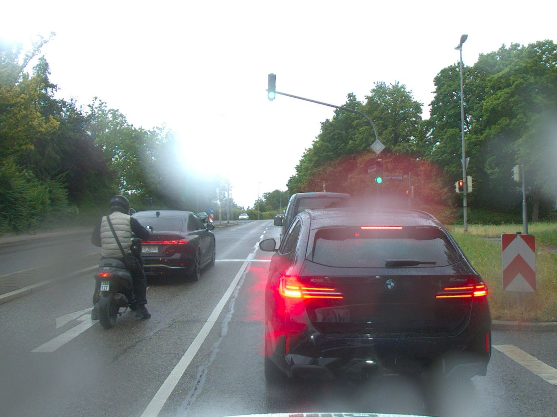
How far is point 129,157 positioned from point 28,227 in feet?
124

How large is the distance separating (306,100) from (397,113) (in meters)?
42.7

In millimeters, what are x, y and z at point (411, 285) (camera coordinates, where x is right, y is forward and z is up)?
(989, 4145, -549)

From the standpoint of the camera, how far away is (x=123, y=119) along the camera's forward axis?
241 feet

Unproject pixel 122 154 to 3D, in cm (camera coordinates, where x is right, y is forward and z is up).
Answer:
(-2086, 7650, 698)

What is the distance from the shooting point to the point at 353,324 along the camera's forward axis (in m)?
4.13

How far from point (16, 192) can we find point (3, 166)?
1.50m

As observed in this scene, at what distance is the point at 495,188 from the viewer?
49.7 meters

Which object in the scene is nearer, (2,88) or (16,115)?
(2,88)

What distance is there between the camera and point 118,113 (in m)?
72.8

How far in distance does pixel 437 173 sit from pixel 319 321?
48.5 m

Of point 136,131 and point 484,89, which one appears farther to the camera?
point 136,131

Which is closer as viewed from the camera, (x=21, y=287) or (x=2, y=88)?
(x=21, y=287)

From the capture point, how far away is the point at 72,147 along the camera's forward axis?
3885cm

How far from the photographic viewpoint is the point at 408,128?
192 ft

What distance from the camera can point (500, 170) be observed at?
141 ft

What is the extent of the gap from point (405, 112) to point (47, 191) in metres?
37.5

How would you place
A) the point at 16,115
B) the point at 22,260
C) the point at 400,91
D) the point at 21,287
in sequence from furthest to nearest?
the point at 400,91 > the point at 16,115 > the point at 22,260 > the point at 21,287

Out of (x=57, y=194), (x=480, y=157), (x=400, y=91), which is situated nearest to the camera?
(x=57, y=194)

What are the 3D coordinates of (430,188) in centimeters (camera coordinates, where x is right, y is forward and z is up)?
(1338, 4905, 165)

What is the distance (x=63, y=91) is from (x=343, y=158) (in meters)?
34.5

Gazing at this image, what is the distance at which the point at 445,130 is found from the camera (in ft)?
163

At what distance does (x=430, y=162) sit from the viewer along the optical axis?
48896 mm
